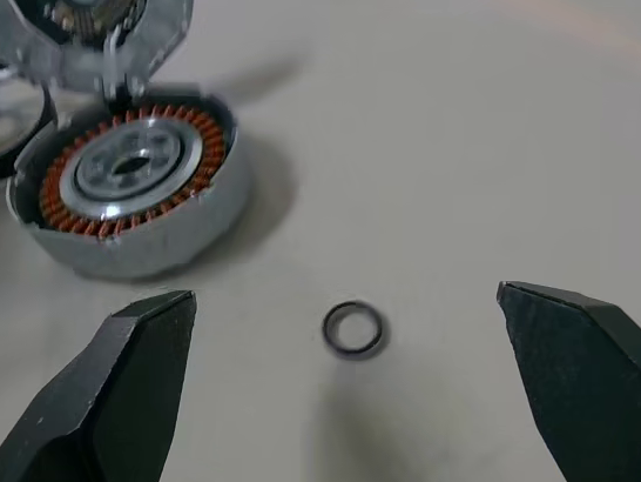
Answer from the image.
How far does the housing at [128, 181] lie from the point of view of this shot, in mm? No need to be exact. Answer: 177 mm
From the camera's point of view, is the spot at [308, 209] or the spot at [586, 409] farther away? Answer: The spot at [308, 209]
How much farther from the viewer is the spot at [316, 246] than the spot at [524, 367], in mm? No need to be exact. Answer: 86 mm
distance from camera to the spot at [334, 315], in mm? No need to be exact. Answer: 160 mm
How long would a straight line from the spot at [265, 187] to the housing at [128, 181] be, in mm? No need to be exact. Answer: 58 mm
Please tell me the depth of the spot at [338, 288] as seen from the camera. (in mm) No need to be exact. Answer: 167 mm
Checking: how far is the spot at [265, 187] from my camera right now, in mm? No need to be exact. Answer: 205 mm
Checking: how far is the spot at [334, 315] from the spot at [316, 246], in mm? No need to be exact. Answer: 33 mm
